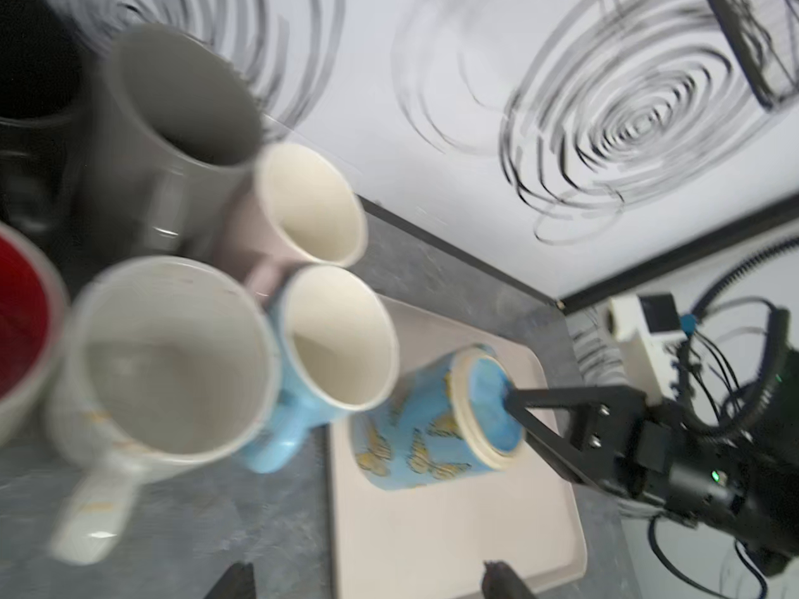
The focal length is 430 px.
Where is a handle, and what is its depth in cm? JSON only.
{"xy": [99, 506], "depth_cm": 15.6}
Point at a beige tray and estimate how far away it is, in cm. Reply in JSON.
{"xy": [415, 541], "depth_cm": 36.1}
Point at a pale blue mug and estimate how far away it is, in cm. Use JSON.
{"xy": [334, 333], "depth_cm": 29.0}
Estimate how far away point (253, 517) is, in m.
0.279
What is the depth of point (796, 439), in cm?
26.2
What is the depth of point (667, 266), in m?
0.696
